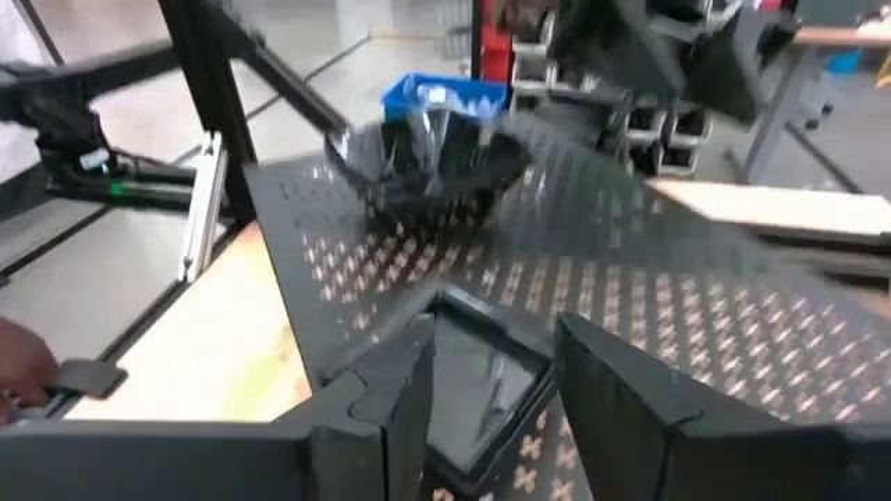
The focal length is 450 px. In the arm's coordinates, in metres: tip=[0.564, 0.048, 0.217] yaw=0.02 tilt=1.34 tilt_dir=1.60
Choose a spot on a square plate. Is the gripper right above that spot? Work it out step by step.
Square plate: pixel (479, 397)
Going straight down, the gripper lands at: (485, 463)
Error right in the image: about 0.000 m
Error up in the image: about 0.026 m
Image right, in the arm's axes = (cos(yaw), sin(yaw)) = (cos(0.02), sin(0.02)) = (1.000, 0.020)
Image up, in the arm's axes = (-sin(yaw), cos(yaw)) = (-0.020, 1.000)
Move = error right * image right + error up * image up = 0.000 * (1.000, 0.020) + 0.026 * (-0.020, 1.000) = (-0.001, 0.026) m
Target = tip + move = (0.564, 0.048) + (-0.001, 0.026) = (0.563, 0.074) m
Distance to move = sqrt((-0.001)^2 + 0.026^2) = 0.026 m
Lined up (within 0.02 m)? 0.026 >= 0.02, so no
